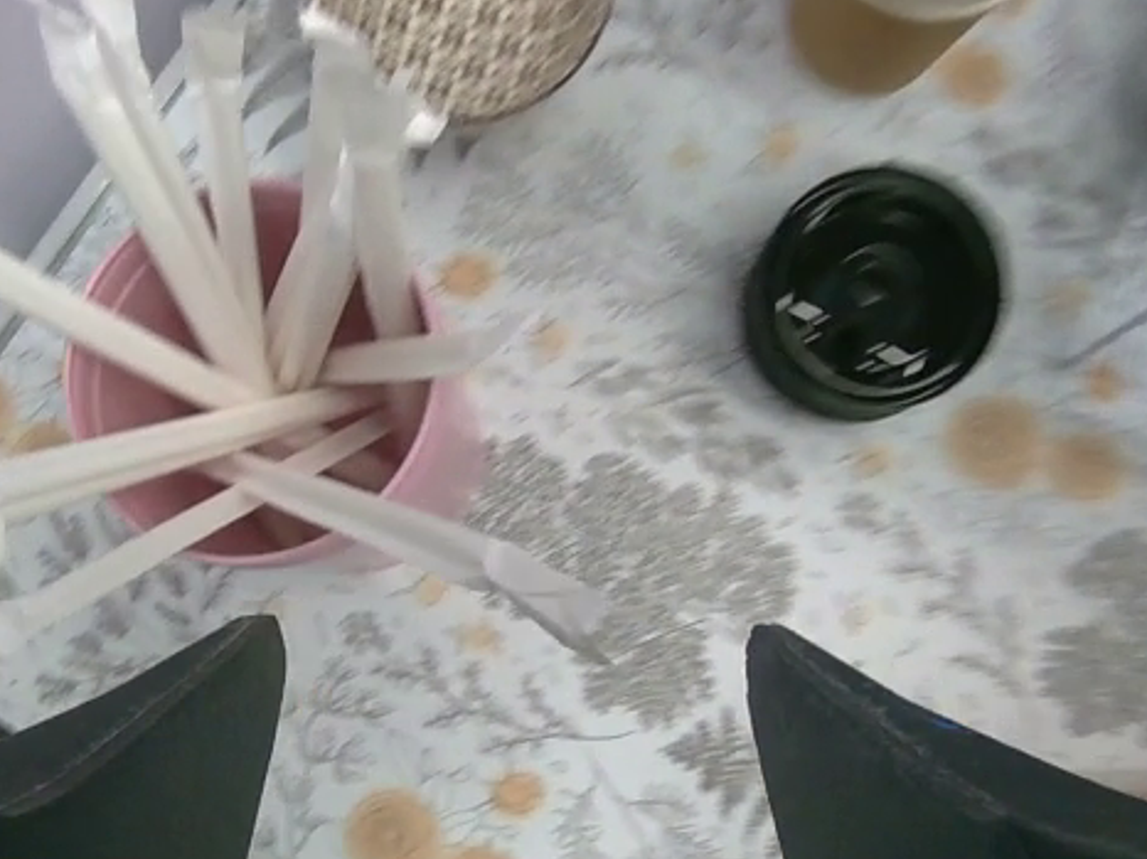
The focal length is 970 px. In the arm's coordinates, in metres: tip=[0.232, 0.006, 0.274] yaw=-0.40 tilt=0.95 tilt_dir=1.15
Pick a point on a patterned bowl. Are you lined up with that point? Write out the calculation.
Patterned bowl: pixel (493, 18)
Going straight down, the gripper lands at: (506, 621)
Offset right in the image ≈ -0.006 m
Offset up in the image ≈ 0.230 m
Image right, in the arm's axes = (cos(yaw), sin(yaw)) = (cos(-0.40), sin(-0.40)) = (0.921, -0.389)
Image up, in the arm's axes = (-sin(yaw), cos(yaw)) = (0.389, 0.921)
Move = offset right × image right + offset up × image up = -0.006 × (0.921, -0.389) + 0.230 × (0.389, 0.921) = (0.084, 0.214) m
New position = tip + move = (0.232, 0.006) + (0.084, 0.214) = (0.316, 0.220) m
Distance to move = √(0.084² + 0.214²) = 0.230 m
Lined up (within 0.02 m)? 0.230 ≥ 0.02, so no
